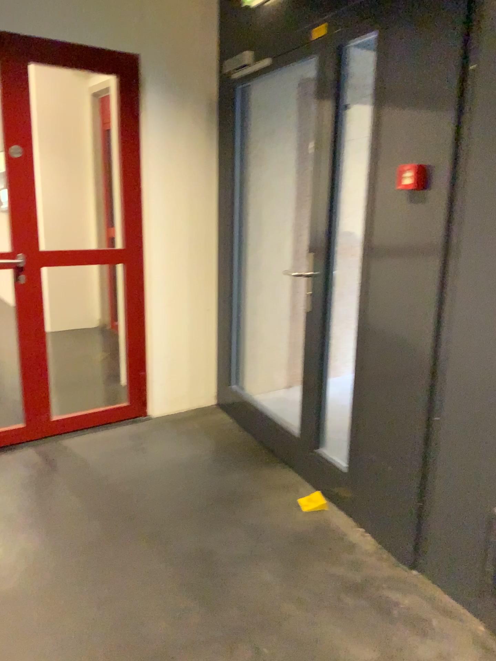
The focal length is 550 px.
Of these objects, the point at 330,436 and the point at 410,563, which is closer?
the point at 410,563

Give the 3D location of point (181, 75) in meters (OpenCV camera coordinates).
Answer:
(-0.39, -1.46, 3.17)

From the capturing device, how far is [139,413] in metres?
3.57

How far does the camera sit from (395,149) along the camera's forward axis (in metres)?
2.05

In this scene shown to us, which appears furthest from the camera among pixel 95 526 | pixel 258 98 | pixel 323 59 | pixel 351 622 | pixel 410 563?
pixel 258 98

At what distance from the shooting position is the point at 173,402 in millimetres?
3594

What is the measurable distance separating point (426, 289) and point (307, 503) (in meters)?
1.19

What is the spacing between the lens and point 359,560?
7.25 ft

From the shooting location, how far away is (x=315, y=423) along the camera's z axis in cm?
280

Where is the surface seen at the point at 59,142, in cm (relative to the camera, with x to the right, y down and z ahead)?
(-105, -103, 304)

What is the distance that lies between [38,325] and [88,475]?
87 cm

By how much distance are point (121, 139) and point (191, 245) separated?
0.82m

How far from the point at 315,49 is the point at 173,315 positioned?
171 cm

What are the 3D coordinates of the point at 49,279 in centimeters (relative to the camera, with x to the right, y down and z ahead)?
(-110, -27, 302)

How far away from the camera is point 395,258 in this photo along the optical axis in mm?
2127

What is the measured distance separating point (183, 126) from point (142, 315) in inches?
45.8

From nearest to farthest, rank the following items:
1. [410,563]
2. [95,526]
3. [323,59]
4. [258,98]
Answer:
[410,563], [95,526], [323,59], [258,98]

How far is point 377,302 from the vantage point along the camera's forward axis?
7.33 ft

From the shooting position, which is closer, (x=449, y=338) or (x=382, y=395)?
(x=449, y=338)

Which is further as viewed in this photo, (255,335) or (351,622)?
(255,335)

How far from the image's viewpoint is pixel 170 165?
3.25 metres

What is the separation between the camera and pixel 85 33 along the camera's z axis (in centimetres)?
288

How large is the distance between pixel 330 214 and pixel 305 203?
3.91 feet
